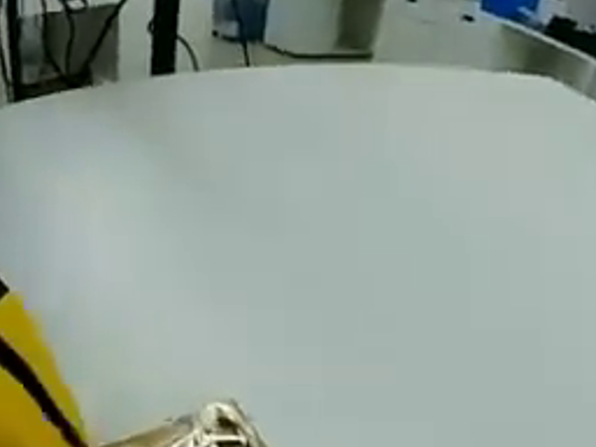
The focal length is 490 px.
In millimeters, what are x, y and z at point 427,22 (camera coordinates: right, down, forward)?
(682, -1125, 2482)

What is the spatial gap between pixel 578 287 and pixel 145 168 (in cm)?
25.4

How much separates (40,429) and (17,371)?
0.020 meters

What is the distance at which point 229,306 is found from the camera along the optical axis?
0.620 feet

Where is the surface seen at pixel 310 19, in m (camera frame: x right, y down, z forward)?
(0.083, -1.523, 3.445)

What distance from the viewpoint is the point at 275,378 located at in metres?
0.161

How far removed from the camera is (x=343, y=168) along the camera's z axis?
311 millimetres

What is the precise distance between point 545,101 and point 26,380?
28.87 inches

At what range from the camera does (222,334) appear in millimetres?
176

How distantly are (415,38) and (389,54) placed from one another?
0.210 meters

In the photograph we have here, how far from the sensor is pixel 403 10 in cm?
258.2

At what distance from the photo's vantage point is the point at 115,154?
0.956 ft

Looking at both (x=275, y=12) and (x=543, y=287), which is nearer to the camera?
(x=543, y=287)

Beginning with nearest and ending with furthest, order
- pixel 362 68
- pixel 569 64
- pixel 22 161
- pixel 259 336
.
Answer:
pixel 259 336 < pixel 22 161 < pixel 362 68 < pixel 569 64

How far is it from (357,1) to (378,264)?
3.668 meters

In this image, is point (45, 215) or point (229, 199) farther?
point (229, 199)

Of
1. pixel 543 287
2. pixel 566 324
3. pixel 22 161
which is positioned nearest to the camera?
pixel 566 324

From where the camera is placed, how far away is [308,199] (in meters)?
0.270

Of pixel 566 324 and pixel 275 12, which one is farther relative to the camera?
pixel 275 12

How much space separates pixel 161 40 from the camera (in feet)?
2.098

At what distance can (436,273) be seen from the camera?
0.747 ft

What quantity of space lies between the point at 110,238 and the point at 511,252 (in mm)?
209

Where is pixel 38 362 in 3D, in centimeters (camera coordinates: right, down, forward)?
(-6.8, 3.3, 11.1)
